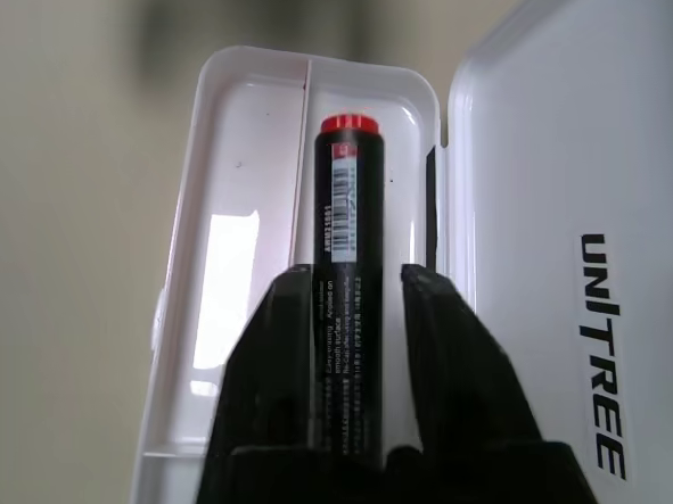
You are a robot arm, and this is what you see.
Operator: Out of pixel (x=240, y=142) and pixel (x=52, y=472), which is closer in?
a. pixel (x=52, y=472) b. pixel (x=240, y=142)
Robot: a.
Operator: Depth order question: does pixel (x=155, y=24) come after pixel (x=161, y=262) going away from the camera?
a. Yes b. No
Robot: a.
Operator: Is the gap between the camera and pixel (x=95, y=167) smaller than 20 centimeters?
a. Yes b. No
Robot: a.
